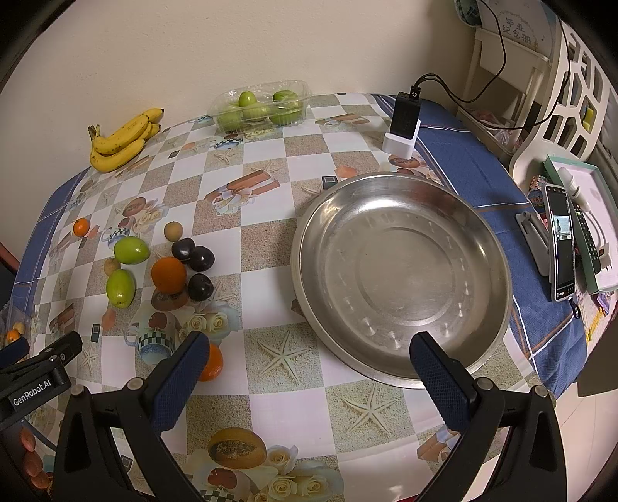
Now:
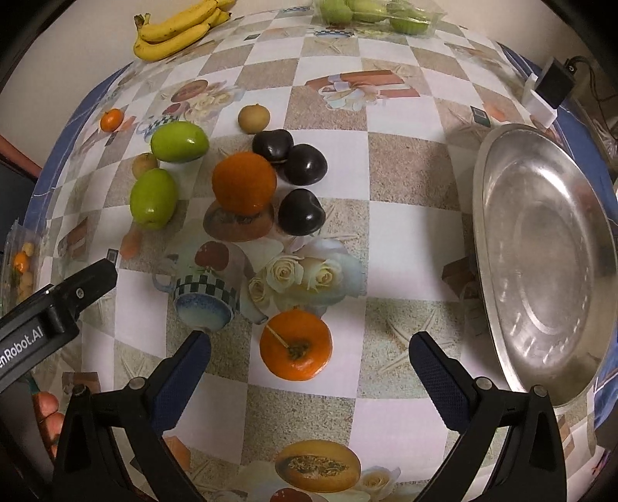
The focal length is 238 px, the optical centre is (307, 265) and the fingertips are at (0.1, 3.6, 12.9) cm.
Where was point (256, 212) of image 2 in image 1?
[178, 291]
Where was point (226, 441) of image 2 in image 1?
[176, 439]
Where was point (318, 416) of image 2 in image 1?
[228, 409]
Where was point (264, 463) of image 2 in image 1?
[201, 450]
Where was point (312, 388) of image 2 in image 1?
[221, 391]
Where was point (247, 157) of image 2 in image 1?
[168, 260]
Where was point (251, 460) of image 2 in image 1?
[193, 450]
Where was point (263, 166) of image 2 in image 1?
[177, 264]
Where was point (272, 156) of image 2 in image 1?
[182, 256]
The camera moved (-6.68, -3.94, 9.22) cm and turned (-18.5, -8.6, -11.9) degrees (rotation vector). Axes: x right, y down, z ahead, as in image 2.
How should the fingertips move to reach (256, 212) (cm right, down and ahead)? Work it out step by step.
In image 1: (178, 291)
Lens distortion: too large to triangulate
Depth by eye ≈ 14.2 cm
Right of the camera ≈ -3.2 cm
Down from the camera ≈ -3.3 cm
From the fingertips = (right, down, depth) - fingertips = (-3.2, -3.3, 14.2) - (0.1, 3.6, 12.9) = (-3.3, -6.9, 1.3) cm
Between the fingers? no
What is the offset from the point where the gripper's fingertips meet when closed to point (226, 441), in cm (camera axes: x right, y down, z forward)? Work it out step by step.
In image 1: (176, 439)
Lens distortion: too large to triangulate
Depth by eye ≈ 12.2 cm
Right of the camera ≈ -5.6 cm
Down from the camera ≈ 12.0 cm
From the fingertips = (right, down, depth) - fingertips = (-5.6, 12.0, 12.2) - (0.1, 3.6, 12.9) = (-5.7, 8.4, -0.7) cm
Between the fingers? no
